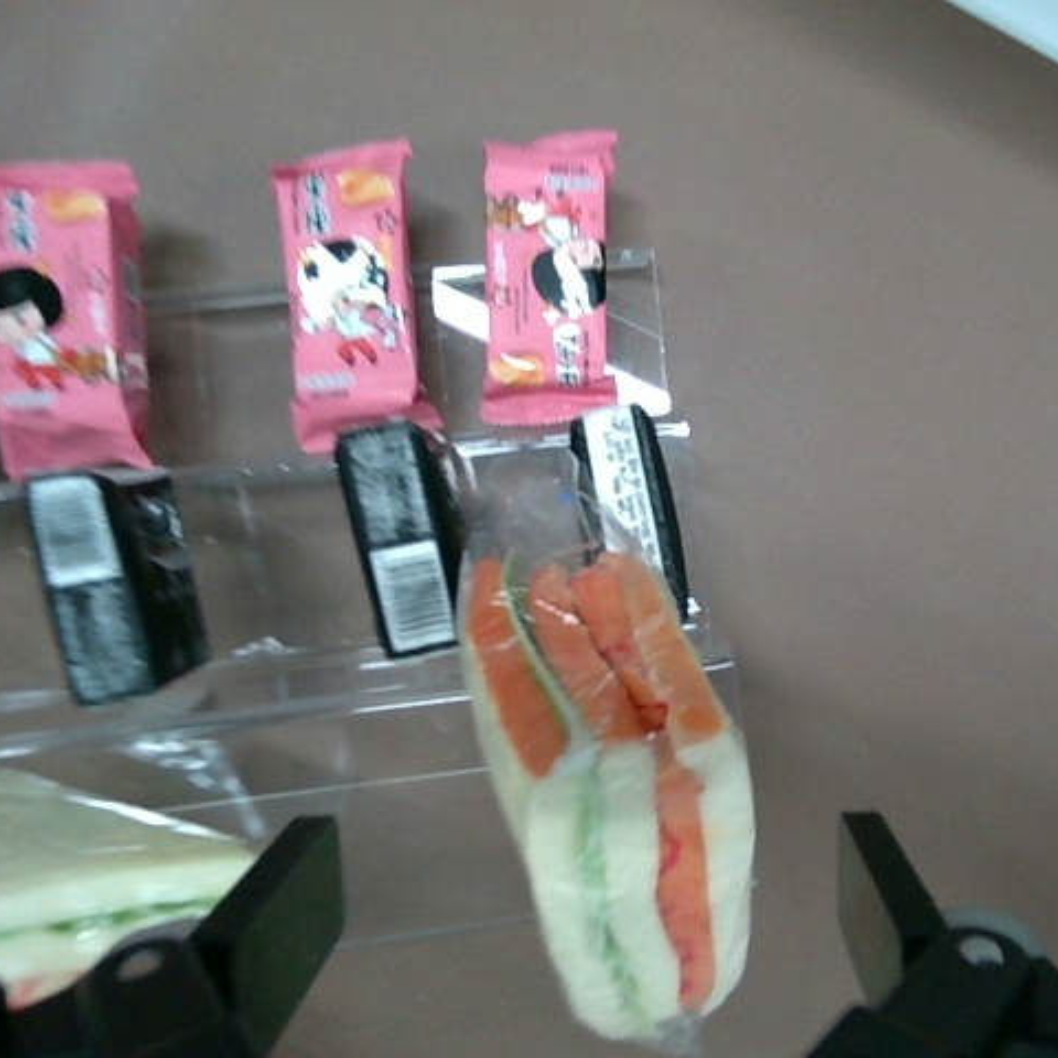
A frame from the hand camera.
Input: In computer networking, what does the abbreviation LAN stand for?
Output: Local area network
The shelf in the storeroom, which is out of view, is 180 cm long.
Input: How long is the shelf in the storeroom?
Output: 180 cm
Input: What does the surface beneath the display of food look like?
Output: It is a plain, smooth brown surface.
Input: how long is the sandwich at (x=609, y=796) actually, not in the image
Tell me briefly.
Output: Probably 205 mm.
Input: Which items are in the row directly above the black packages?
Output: The pink snack packets
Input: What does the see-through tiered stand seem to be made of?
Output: Clear plastic or acrylic
